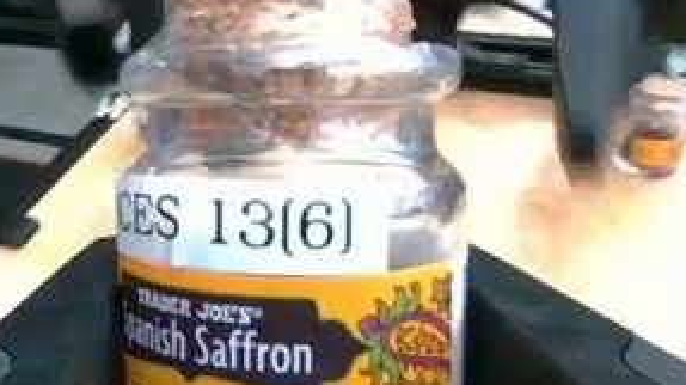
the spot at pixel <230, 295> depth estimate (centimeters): 8
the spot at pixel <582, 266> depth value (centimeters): 46
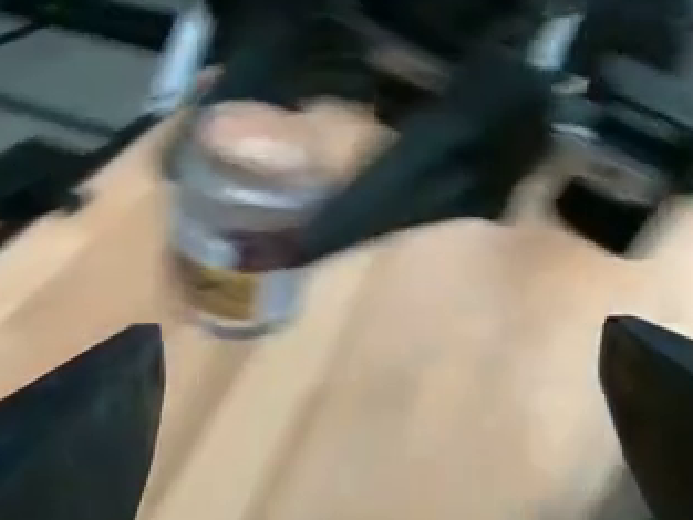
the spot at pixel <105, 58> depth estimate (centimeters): 262
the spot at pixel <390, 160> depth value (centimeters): 19
